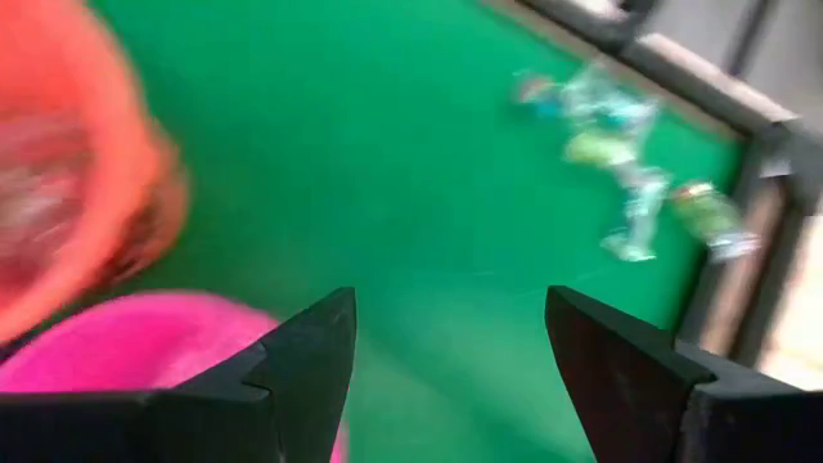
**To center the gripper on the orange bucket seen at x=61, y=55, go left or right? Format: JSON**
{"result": "left"}

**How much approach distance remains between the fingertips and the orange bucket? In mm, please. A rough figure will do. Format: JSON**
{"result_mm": 86}

